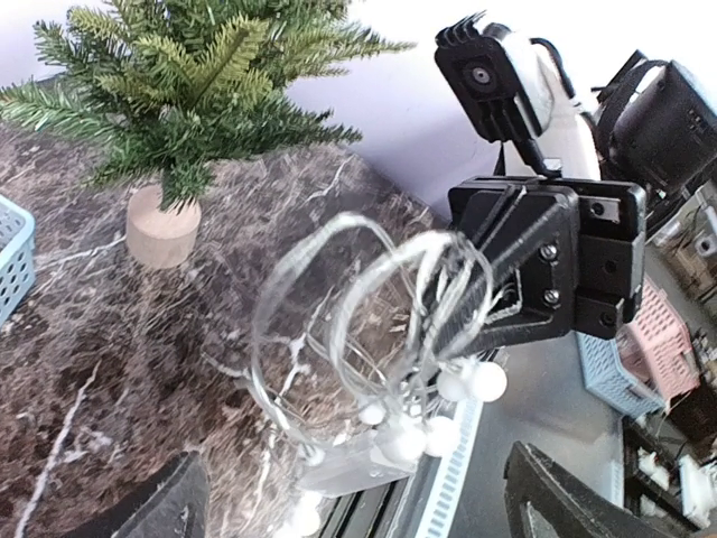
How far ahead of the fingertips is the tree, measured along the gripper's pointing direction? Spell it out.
Sixteen centimetres

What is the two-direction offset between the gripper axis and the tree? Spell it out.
Left by eleven centimetres, up by eleven centimetres

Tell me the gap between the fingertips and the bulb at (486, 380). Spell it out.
Seven centimetres

